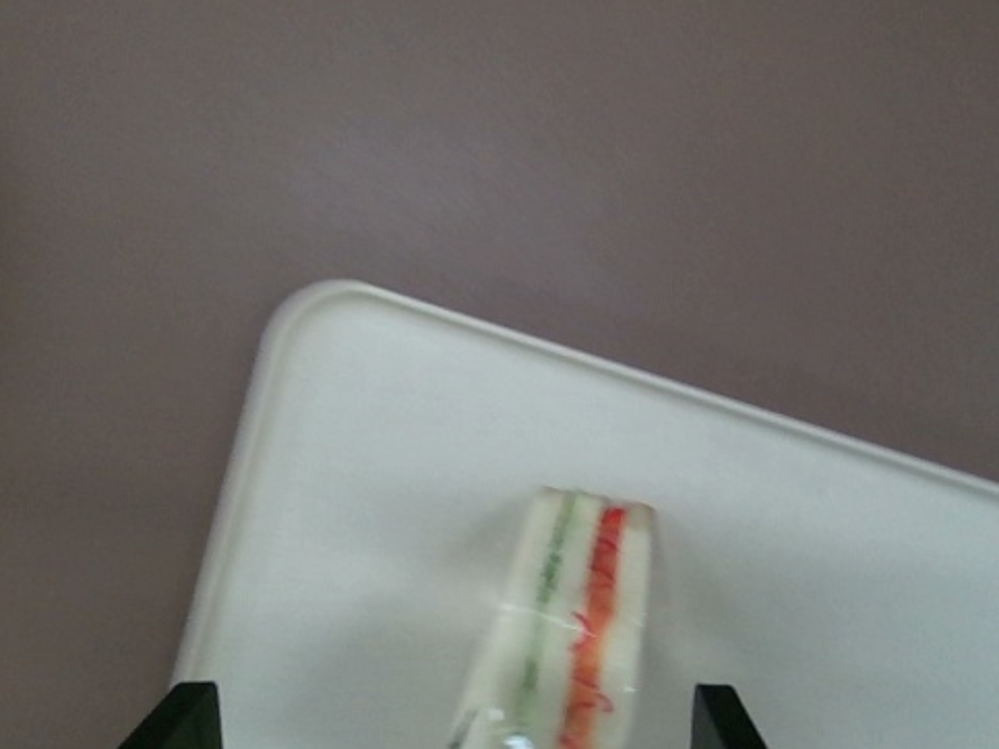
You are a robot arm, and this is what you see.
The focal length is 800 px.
What is the lateral distance, with direction, from the gripper tips to the tray seen at (937, 636)?
right: 0.182 meters
What forward advance puts the fingertips level with the tray seen at (937, 636)?
~0.153 meters
